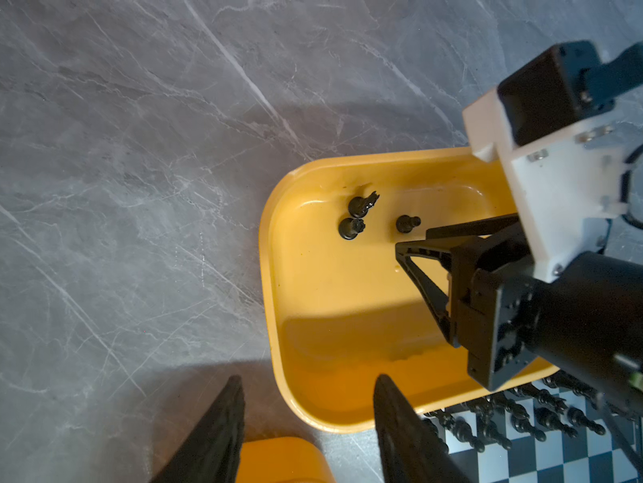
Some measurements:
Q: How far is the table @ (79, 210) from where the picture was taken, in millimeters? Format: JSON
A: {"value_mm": 196}
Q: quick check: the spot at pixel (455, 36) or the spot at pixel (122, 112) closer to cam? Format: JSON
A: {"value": "spot at pixel (122, 112)"}
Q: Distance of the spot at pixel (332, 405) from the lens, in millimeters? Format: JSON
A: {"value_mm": 188}
